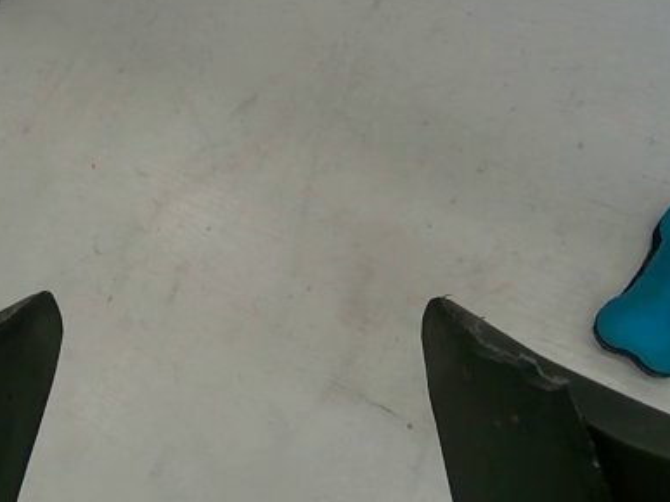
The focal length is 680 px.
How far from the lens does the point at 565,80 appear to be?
354 mm

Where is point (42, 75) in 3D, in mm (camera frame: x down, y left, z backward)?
(-123, 204, -452)

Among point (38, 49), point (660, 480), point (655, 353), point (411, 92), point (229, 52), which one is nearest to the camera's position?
point (660, 480)

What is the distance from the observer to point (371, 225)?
35.9 centimetres

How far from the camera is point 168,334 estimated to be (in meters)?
0.372

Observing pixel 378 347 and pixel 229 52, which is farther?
pixel 229 52

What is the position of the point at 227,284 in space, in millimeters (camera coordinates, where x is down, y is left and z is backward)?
(18, 60, -371)

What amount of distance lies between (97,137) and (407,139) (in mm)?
199

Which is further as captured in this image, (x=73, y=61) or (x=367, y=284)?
(x=73, y=61)

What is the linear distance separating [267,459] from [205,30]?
0.866ft

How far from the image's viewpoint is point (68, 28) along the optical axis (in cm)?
45.7

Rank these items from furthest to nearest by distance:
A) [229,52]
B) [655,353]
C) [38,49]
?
[38,49], [229,52], [655,353]

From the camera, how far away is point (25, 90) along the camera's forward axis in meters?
0.452

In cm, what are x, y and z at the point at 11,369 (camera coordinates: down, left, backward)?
(2.1, 5.8, -11.7)

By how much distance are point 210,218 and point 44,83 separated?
0.569ft

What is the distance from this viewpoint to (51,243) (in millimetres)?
410

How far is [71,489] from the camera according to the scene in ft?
1.184

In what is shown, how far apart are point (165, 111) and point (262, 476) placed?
0.738 feet

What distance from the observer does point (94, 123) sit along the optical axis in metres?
0.427

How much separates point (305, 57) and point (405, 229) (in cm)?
12.4

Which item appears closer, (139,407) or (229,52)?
(139,407)

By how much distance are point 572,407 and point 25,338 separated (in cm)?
9.5

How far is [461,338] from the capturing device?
0.126 metres
